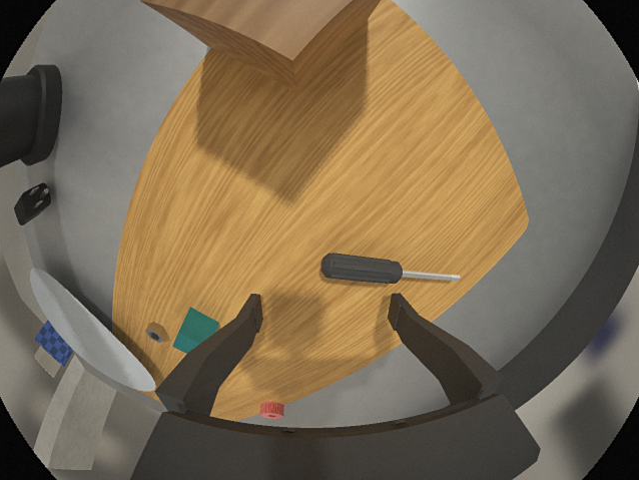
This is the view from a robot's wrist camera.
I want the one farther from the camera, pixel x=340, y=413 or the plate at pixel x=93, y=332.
Pixel x=340, y=413.

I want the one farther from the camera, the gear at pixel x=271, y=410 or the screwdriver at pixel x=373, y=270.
The gear.

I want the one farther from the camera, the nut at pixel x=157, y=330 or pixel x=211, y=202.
The nut at pixel x=157, y=330.

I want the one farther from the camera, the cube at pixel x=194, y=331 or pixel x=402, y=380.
Pixel x=402, y=380.

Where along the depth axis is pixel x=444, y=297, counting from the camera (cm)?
16.7 cm.

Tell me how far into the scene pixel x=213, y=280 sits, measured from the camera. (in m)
0.141 m.

